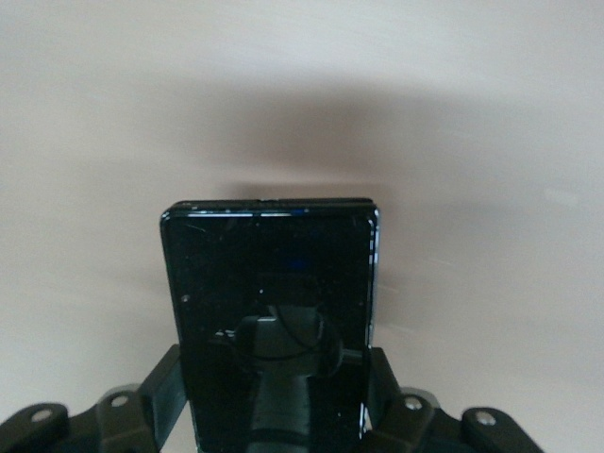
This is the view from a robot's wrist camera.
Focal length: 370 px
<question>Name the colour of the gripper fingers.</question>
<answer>The gripper fingers are black.</answer>
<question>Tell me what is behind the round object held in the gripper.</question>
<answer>The held object is rectangular rather than round, and behind it is a plain, pale surface.</answer>
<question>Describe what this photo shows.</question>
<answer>A dark, glossy, phone-like rectangular object is held upright between two black gripper fingers. Its shiny face reflects some of the surroundings. Behind it is a plain, pale surface with a soft shadow on it.</answer>
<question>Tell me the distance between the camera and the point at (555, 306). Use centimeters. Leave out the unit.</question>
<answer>18.3</answer>
